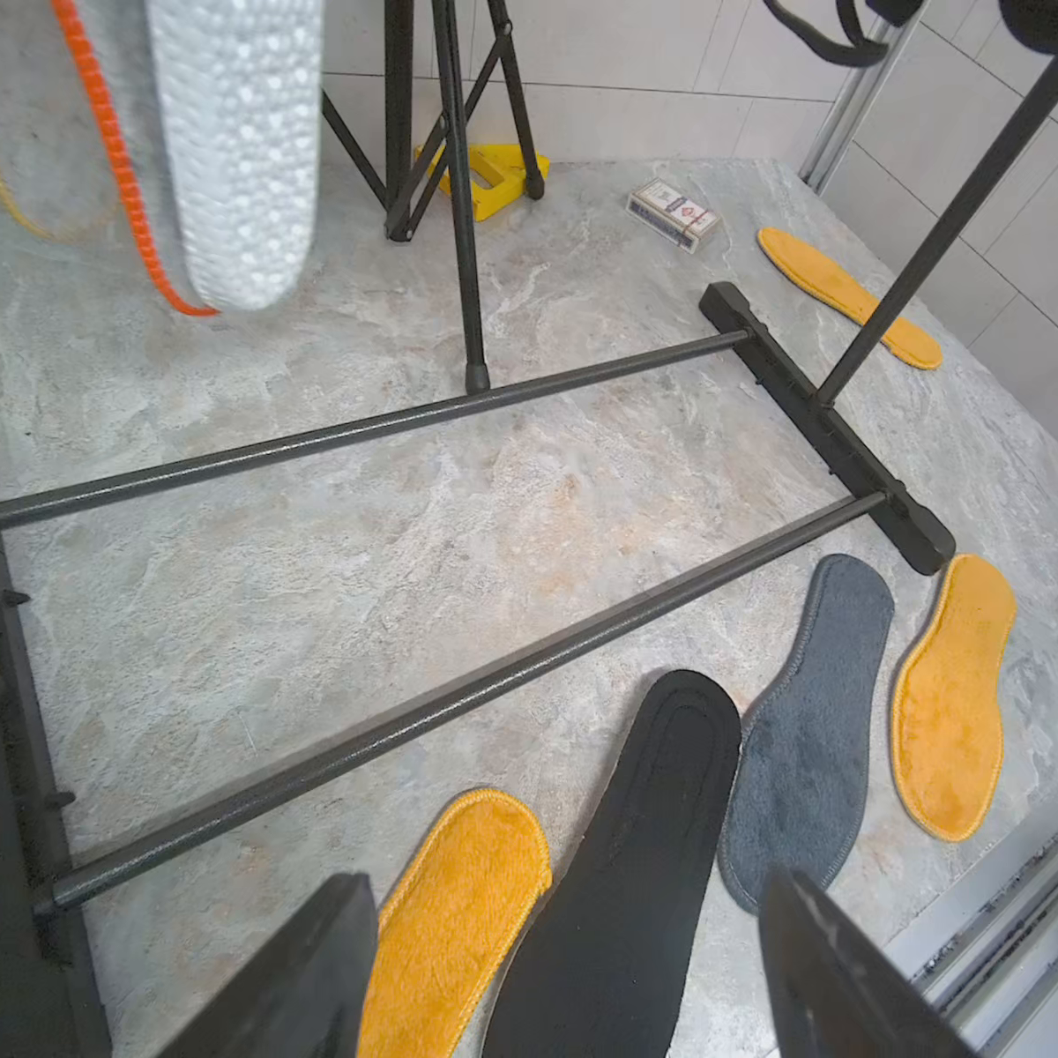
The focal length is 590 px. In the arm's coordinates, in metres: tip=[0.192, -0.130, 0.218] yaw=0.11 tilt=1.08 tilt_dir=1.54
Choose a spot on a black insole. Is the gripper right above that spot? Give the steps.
Black insole: at (592, 989)
Going straight down, the gripper lands at: (453, 949)
Gap right in the image ≈ 0.064 m
Gap up in the image ≈ -0.014 m
Image right, in the arm's axes = (cos(yaw), sin(yaw)) = (cos(0.11), sin(0.11)) = (0.994, 0.110)
Image up, in the arm's axes = (-sin(yaw), cos(yaw)) = (-0.110, 0.994)
Move = gap right × image right + gap up × image up = 0.064 × (0.994, 0.110) + (-0.014) × (-0.110, 0.994) = (0.065, -0.007) m
New position = tip + move = (0.192, -0.130) + (0.065, -0.007) = (0.257, -0.137) m
Length of the move = √(0.065² + (-0.007)²) = 0.065 m
Lined up (within 0.02 m)? 0.065 ≥ 0.02, so no
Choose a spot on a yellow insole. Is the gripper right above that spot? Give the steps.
Yellow insole: at (944, 718)
Going straight down, the gripper lands at: (453, 949)
Gap right in the image ≈ 0.313 m
Gap up in the image ≈ 0.124 m
Image right, in the arm's axes = (cos(yaw), sin(yaw)) = (cos(0.11), sin(0.11)) = (0.994, 0.110)
Image up, in the arm's axes = (-sin(yaw), cos(yaw)) = (-0.110, 0.994)
Move = gap right × image right + gap up × image up = 0.313 × (0.994, 0.110) + 0.124 × (-0.110, 0.994) = (0.297, 0.158) m
New position = tip + move = (0.192, -0.130) + (0.297, 0.158) = (0.489, 0.028) m
Length of the move = √(0.297² + 0.158²) = 0.336 m
Lined up (within 0.02 m)? 0.336 ≥ 0.02, so no
